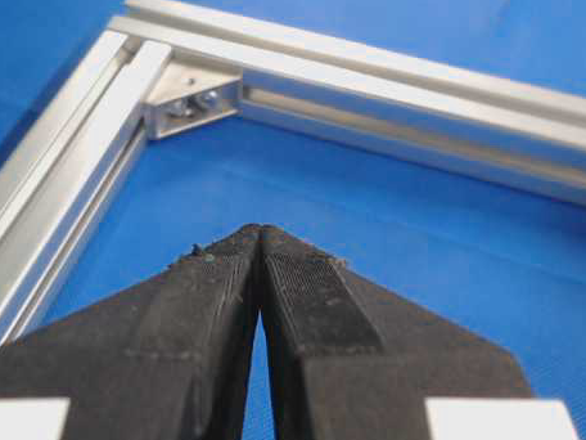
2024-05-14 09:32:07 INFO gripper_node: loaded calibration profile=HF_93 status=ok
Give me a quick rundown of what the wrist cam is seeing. Two silver slotted metal rails meet at a corner near the top left, joined by a small bracket with screws. They rest on a blue surface. The dark gripper fingers point in from the bottom, with their tips together and a white patch on each side.
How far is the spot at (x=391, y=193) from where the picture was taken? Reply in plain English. 0.314 m from the camera.
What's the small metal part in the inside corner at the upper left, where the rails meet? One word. bracket
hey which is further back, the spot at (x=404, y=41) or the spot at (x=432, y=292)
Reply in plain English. The spot at (x=404, y=41) is further.
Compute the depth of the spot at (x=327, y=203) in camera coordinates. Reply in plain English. I'd say 0.307 m.
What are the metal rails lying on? a blue surface
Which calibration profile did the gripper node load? The gripper node loaded calibration profile HF_93.
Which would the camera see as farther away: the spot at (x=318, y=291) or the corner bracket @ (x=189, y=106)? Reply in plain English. The farther one is the corner bracket @ (x=189, y=106).
